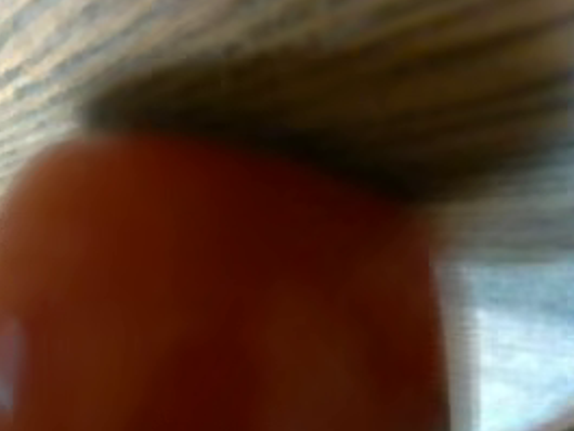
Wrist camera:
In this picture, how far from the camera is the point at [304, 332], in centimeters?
6.4 cm.

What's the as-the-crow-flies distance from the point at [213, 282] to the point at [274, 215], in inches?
0.4 in.

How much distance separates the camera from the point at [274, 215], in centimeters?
6.7 cm.

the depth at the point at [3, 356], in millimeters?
63 mm.

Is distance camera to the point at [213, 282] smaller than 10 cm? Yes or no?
Yes.

